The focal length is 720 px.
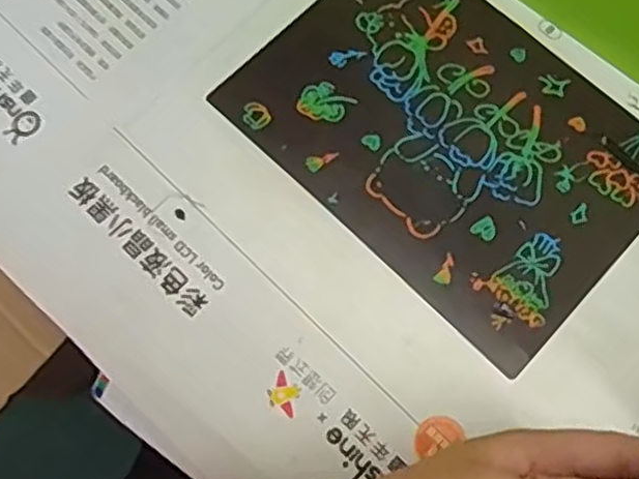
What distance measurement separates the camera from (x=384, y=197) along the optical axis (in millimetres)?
362

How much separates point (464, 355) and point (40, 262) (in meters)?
0.207

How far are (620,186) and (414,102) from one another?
4.53 inches

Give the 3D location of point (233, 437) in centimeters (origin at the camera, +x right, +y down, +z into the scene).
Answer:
(-3.7, 9.0, 34.8)

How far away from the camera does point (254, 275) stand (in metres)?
0.362

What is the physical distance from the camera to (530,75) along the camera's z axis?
0.364 m

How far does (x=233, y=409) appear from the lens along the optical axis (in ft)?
1.147

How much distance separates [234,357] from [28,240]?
0.383 ft

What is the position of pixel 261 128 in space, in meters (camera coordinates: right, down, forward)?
(-0.028, -0.059, 0.381)

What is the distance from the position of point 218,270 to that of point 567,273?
0.170 metres

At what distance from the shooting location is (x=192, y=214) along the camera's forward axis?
37.4cm

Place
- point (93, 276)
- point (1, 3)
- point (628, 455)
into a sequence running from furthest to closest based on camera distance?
1. point (1, 3)
2. point (93, 276)
3. point (628, 455)

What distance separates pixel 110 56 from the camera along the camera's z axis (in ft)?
1.327

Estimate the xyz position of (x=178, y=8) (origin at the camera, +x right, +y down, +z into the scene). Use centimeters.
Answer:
(-7.5, -12.8, 40.4)

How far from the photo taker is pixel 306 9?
1.297ft

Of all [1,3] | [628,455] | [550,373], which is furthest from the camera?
[1,3]

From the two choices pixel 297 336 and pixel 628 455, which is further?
pixel 297 336

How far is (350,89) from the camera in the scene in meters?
0.378

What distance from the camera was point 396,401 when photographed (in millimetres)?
338

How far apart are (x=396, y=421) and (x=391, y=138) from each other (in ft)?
0.458

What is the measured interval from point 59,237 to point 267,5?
6.31 inches

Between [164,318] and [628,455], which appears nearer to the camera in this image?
[628,455]

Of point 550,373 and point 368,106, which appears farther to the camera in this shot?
point 368,106
